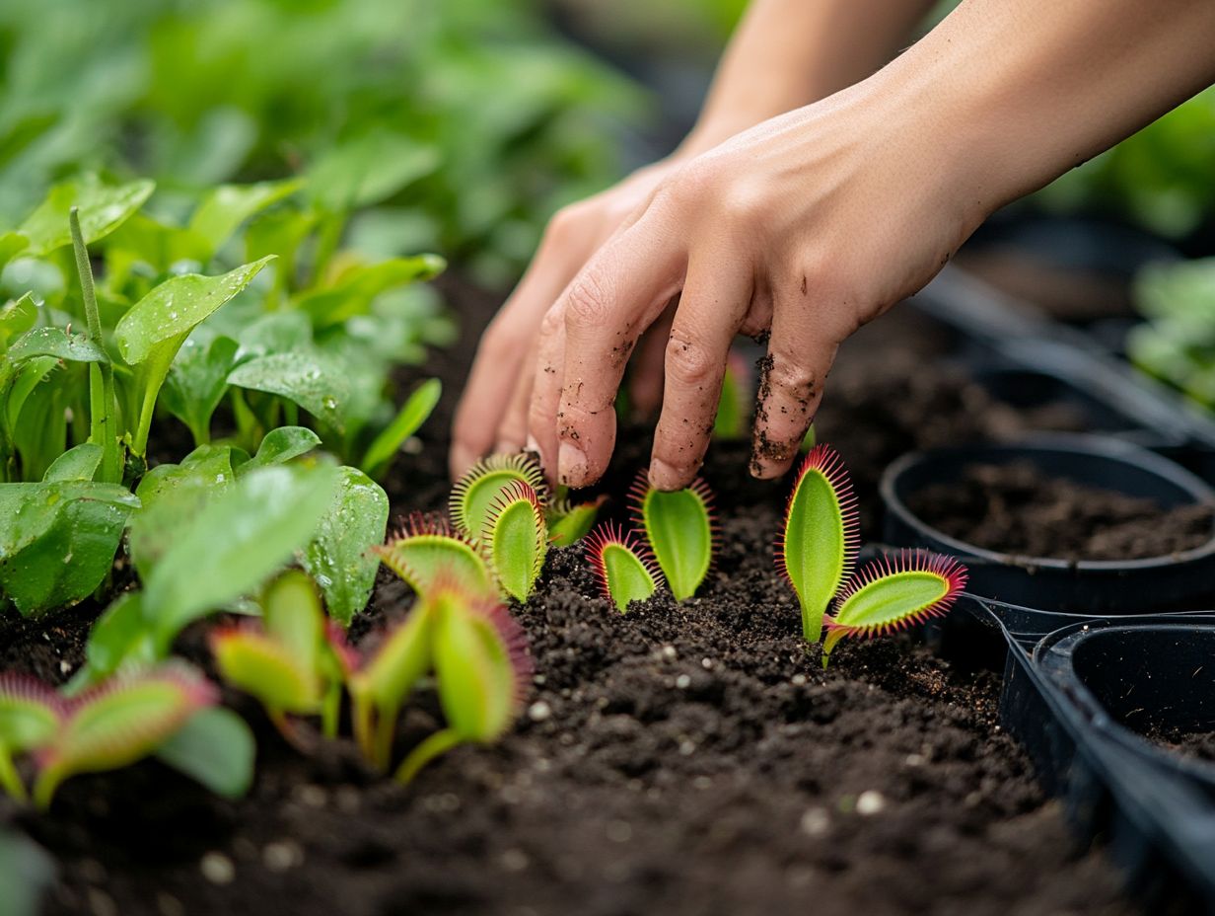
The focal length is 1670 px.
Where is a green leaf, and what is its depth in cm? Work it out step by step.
Pixel: (236, 544)
Endpoints: (148, 617), (325, 469)
Apparent span = sqrt((325 - 148)**2 + (617 - 469)**2) = 231 px
Real span ~ 6.1 cm
Depth = focal length * real span / apparent span = 1670 * 6.1 / 231 = 44.1 cm
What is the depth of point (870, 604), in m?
0.527
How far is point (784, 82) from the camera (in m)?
0.667
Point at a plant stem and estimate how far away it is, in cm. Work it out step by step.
Pixel: (98, 370)
Endpoints: (73, 207), (111, 482)
Apparent span = sqrt((111 - 73)**2 + (482 - 207)**2) = 278 px
Real span ~ 8.8 cm
Depth = focal length * real span / apparent span = 1670 * 8.8 / 278 = 52.9 cm
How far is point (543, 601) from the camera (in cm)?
52.7
